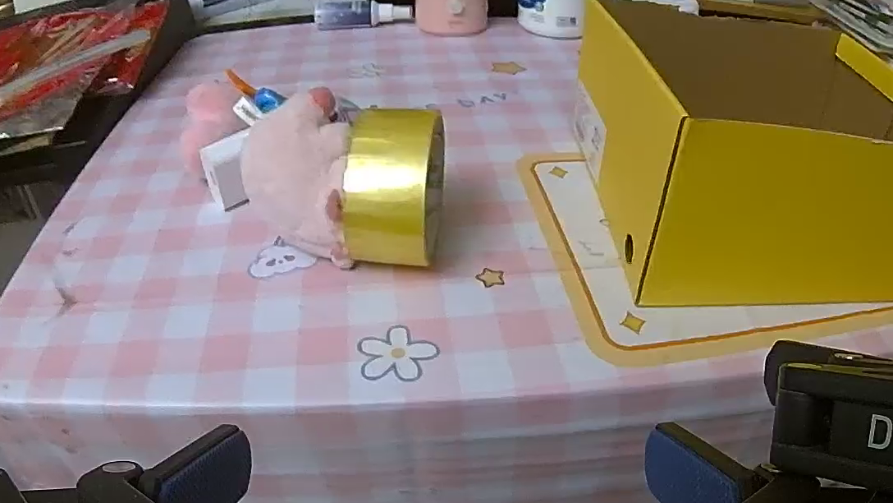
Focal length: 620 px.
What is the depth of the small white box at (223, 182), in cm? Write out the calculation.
True size ≈ 5.0 cm
Edges: (223, 137), (224, 211)
Size in the image = √((224 - 223)² + (211 - 137)²) = 74 px
Distance from the camera = focal length × true size / size in the image = 620 × 5.0 / 74 = 41.9 cm
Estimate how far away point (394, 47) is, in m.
0.650
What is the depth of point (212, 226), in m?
0.393
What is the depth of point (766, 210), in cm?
29.1
